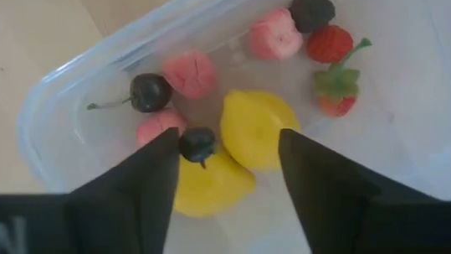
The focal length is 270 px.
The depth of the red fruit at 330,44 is 16 cm.
